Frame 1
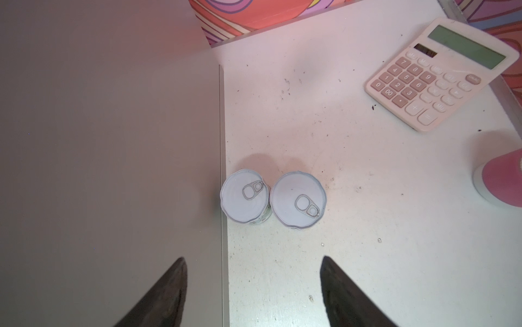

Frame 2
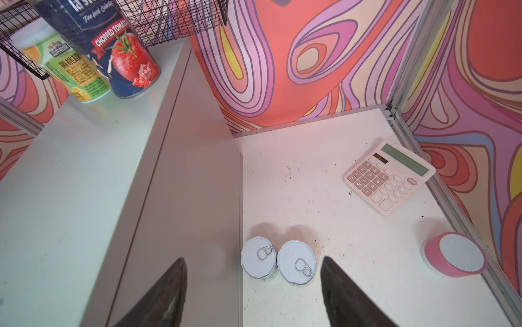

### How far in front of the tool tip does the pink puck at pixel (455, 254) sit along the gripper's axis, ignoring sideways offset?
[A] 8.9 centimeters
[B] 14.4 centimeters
B

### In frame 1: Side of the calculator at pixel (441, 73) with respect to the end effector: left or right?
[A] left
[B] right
B

